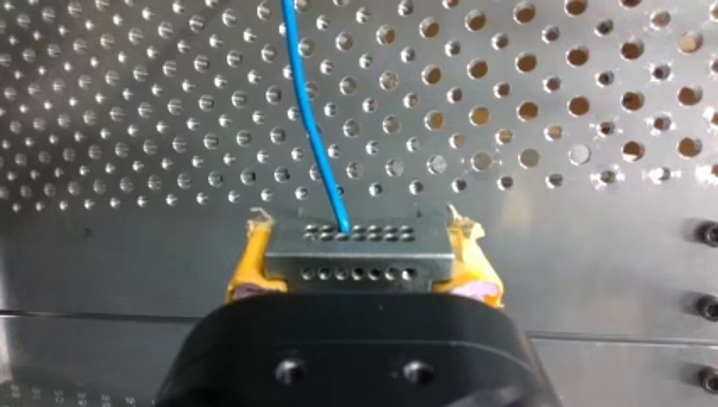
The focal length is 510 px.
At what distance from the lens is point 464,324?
80mm

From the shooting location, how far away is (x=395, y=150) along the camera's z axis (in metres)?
0.240

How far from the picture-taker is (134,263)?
11.89 inches

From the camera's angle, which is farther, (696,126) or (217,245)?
(217,245)

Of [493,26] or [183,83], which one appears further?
[183,83]

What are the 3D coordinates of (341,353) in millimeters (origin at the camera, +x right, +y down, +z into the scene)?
(-2, 21, 75)

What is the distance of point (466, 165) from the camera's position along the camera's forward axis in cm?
23.0

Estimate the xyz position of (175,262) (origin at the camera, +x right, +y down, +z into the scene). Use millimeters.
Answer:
(-105, 31, 292)

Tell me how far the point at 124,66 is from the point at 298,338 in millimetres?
256

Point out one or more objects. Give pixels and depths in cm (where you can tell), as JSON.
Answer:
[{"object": "grey connector", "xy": [356, 262], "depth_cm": 11.1}, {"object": "blue cable", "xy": [312, 128]}]

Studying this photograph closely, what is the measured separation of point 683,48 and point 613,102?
0.031 m

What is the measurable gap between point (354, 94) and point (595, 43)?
105 mm

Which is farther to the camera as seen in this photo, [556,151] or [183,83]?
[183,83]

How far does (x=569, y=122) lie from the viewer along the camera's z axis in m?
0.213

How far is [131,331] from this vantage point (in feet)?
1.020

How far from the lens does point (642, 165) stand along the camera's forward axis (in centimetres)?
20.7

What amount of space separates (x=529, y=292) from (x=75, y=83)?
273 millimetres

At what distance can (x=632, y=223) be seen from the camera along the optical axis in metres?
0.211
